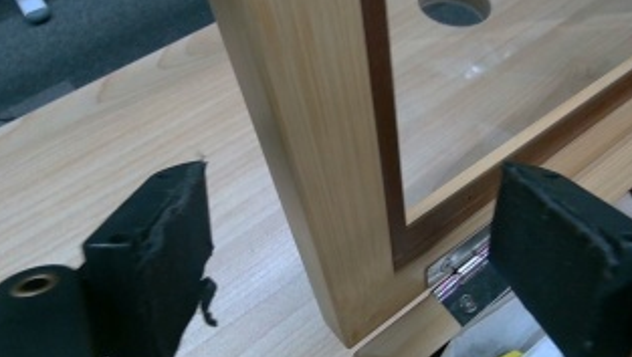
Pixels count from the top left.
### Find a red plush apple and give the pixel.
No red plush apple visible.

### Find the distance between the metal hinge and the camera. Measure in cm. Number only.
12.2

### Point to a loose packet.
Not in this picture.

